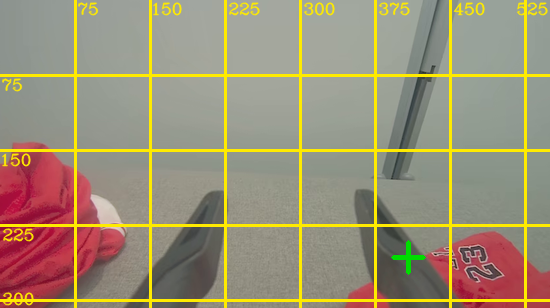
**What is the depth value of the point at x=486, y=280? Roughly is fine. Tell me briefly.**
The depth of the point at x=486, y=280 is 0.25 metres.

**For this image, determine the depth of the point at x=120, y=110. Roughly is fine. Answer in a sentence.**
From where the picture was taken, the point at x=120, y=110 is about 0.65 metres away.

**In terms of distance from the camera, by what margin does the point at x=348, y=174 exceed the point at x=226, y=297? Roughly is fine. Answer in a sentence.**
The difference in camera distance, the point at x=348, y=174 minus the point at x=226, y=297, is 0.50 metres.

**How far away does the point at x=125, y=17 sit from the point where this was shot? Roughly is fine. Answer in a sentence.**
The camera is separated from the point at x=125, y=17 by 0.58 metres.

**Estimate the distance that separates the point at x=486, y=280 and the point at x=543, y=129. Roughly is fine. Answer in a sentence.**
A string stretched from the point at x=486, y=280 to the point at x=543, y=129 would measure 0.66 metres.

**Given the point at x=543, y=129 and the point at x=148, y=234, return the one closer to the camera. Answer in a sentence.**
Comparing the point at x=543, y=129 with the point at x=148, y=234, the nearer to the camera is the point at x=148, y=234.

